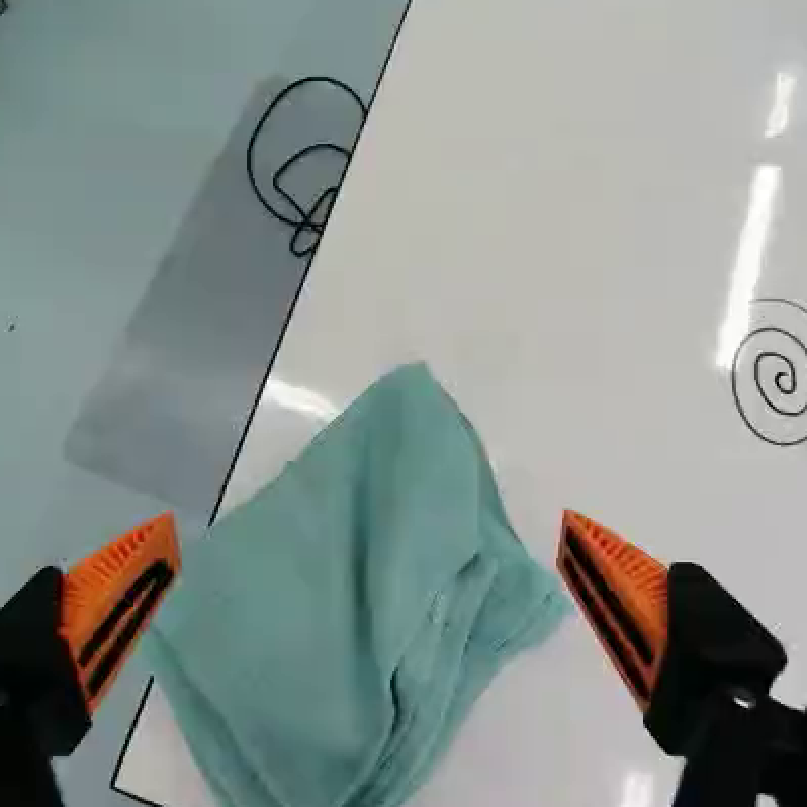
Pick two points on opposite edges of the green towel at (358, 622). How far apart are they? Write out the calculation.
Real span ≈ 21.7 cm
Edge pixels: (198, 763), (498, 499)
Apparent span = sqrt((498 - 198)^2 + (763 - 499)^2) = 400 px
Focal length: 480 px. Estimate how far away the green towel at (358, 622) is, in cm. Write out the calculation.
Depth = focal length * real span / apparent span = 480 * 21.7 / 400 = 26.0 cm
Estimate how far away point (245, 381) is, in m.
1.142
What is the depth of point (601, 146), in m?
0.359
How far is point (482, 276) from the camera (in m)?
0.334
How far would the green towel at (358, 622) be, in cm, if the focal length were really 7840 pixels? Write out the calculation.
Depth = focal length * real span / apparent span = 7840 * 21.7 / 400 = 425.3 cm
